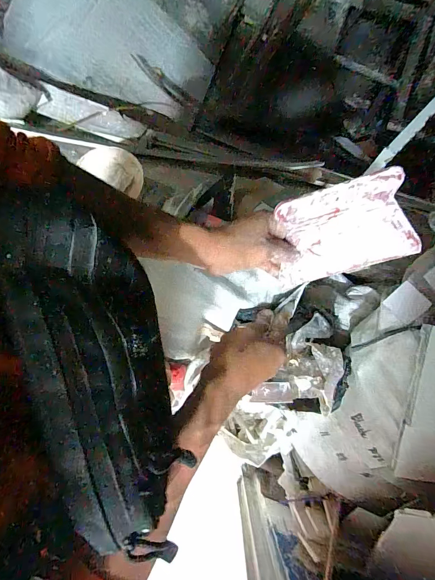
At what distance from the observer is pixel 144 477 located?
0.657 ft

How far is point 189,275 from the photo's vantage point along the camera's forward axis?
2.588 feet

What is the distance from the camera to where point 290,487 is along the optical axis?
82.1cm

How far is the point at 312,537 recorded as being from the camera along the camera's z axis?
0.71 metres

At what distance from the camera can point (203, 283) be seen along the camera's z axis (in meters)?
0.79

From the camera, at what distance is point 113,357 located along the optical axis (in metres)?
0.22

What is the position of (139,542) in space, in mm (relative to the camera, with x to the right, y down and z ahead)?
(-48, 154, 197)

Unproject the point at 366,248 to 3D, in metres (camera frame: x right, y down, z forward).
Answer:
(0.182, -0.051, 0.396)

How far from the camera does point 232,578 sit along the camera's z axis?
1150mm

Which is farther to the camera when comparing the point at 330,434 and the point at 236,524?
the point at 236,524

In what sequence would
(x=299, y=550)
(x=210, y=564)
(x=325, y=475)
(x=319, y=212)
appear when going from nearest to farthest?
(x=319, y=212), (x=299, y=550), (x=325, y=475), (x=210, y=564)

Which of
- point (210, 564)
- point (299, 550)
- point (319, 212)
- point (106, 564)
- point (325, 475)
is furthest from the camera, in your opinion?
point (210, 564)

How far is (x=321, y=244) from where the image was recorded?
397 millimetres

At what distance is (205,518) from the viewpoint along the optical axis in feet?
4.40

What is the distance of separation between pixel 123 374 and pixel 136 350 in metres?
0.02

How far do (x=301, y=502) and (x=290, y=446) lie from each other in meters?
0.13

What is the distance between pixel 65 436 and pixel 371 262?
38.1 centimetres

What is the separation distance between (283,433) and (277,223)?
565 millimetres

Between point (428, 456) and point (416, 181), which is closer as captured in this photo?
point (428, 456)

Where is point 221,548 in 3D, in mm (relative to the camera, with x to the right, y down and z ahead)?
(14, 994, 1239)

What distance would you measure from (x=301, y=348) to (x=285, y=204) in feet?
1.54

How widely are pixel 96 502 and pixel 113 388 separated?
2.48 inches

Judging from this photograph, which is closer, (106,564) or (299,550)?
(106,564)
